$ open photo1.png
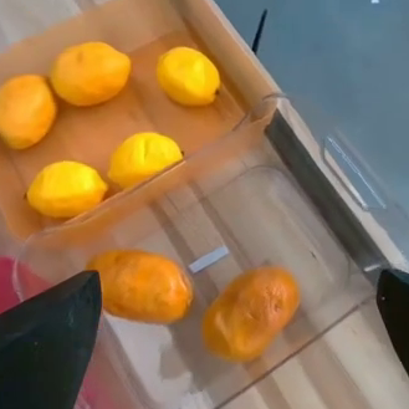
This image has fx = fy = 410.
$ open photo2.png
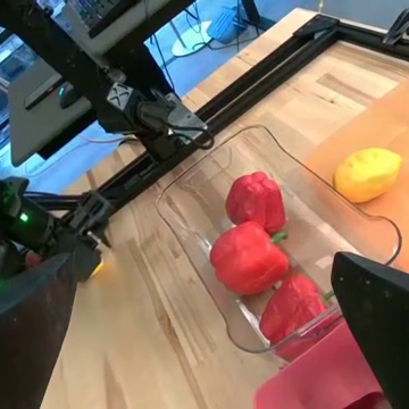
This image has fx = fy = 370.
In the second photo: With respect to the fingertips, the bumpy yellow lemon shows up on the right side of the frame.
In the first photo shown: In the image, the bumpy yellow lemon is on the left.
